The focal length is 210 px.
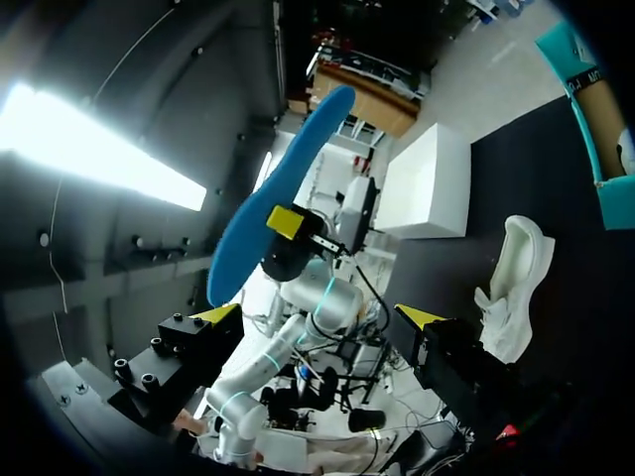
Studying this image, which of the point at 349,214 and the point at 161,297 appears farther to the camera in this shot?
the point at 161,297

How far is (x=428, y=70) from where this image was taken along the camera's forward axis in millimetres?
2334

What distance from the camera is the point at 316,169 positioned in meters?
4.731

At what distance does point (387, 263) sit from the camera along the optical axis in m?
2.704

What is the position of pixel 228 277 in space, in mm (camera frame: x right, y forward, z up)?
(-83, 178, -40)

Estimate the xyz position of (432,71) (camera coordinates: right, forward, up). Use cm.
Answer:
(183.4, 227.5, 264.0)

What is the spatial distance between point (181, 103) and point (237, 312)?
3412mm

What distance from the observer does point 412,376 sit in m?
1.307

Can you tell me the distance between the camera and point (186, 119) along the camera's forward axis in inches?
95.44

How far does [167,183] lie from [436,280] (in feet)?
6.766

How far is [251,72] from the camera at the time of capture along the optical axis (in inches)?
121.03

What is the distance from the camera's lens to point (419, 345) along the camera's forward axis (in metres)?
0.076

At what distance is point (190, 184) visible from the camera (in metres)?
1.927

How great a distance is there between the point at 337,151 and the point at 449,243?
4.859 m

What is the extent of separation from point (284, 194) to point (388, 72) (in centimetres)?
362.5

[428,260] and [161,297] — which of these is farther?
[161,297]

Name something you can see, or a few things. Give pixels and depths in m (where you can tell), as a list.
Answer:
- insole [279,199]: 0.197 m
- shoebox [584,110]
- shoe [512,289]

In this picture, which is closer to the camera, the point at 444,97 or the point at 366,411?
the point at 366,411
